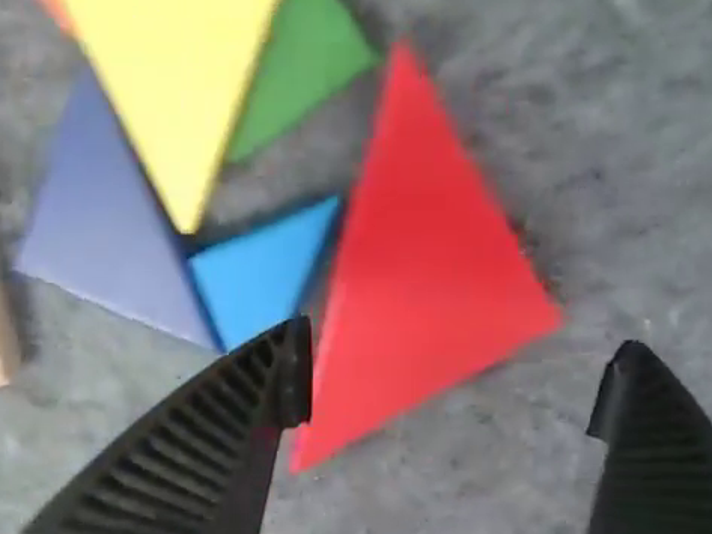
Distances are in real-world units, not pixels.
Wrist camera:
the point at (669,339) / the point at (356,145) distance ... 8.5cm
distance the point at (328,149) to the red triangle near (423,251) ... 3.0cm
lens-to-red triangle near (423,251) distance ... 14.5cm
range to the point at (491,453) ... 17.1cm
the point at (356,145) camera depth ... 14.6cm
